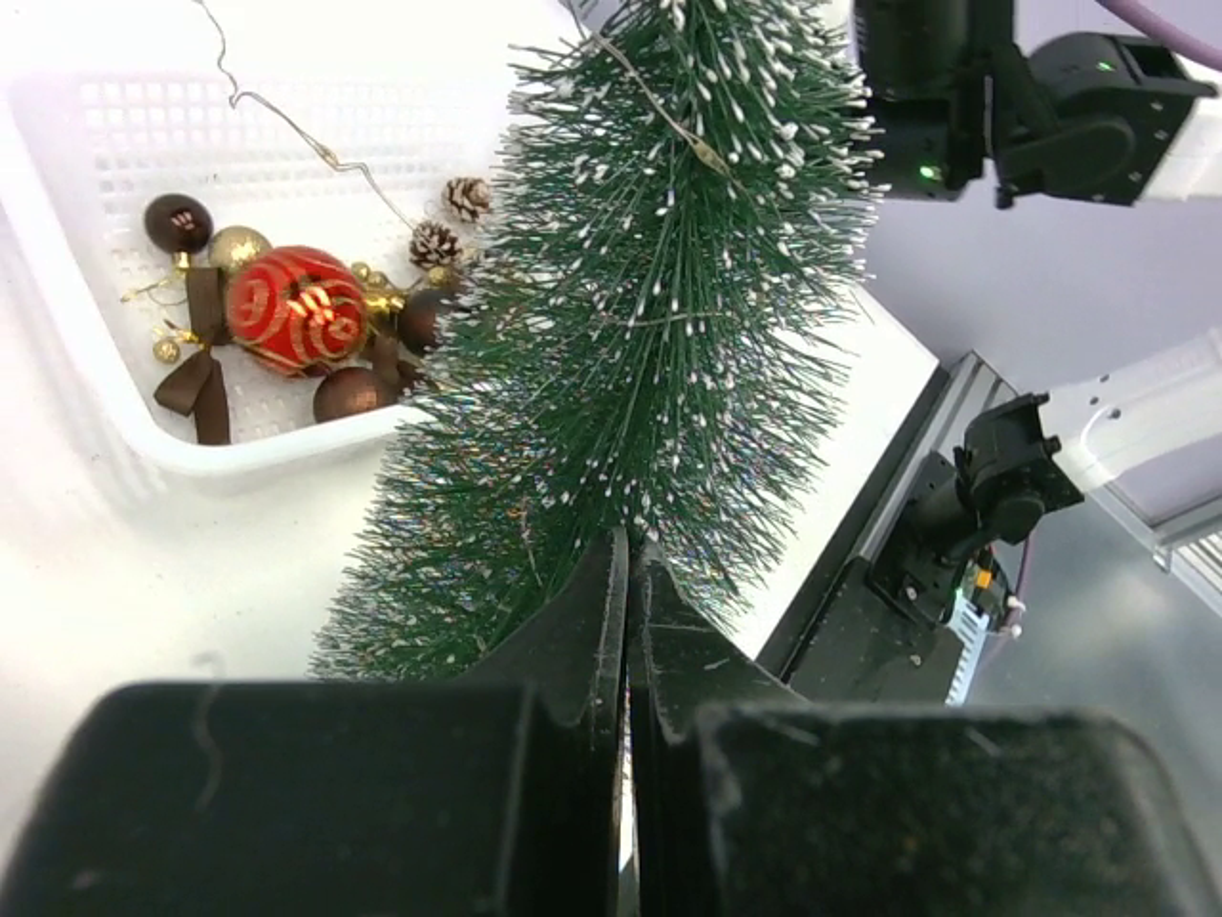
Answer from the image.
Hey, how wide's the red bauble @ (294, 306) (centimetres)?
7.5 cm.
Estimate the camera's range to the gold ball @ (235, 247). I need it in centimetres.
45.3 cm.
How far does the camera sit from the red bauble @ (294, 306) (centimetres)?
41.7 cm.
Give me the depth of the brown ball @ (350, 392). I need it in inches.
16.9 in.
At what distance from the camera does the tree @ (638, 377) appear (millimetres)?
147 mm.
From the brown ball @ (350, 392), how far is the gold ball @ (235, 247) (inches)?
4.9 in.
